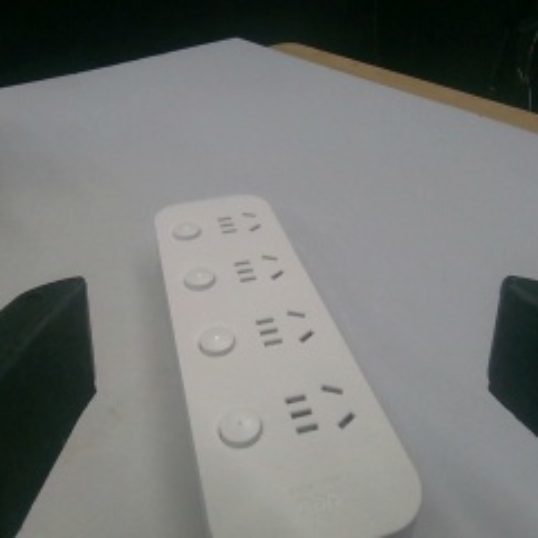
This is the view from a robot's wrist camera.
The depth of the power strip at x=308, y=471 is 6 inches.
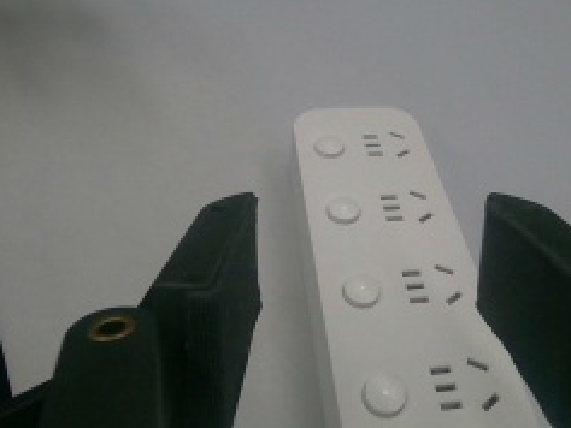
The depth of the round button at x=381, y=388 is 7 inches.
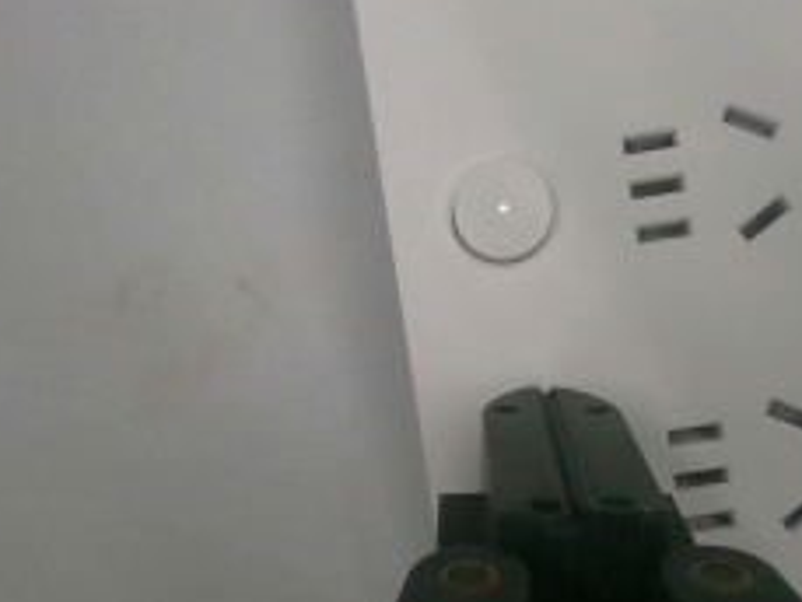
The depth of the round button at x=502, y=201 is 4 inches.
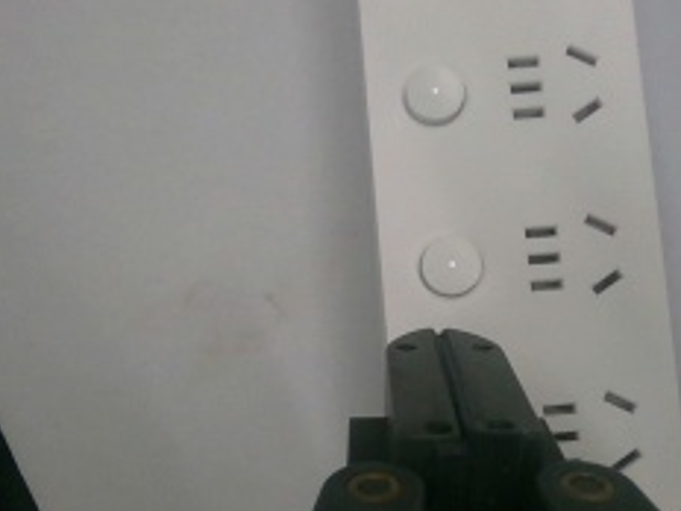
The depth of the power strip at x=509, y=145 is 6 inches.
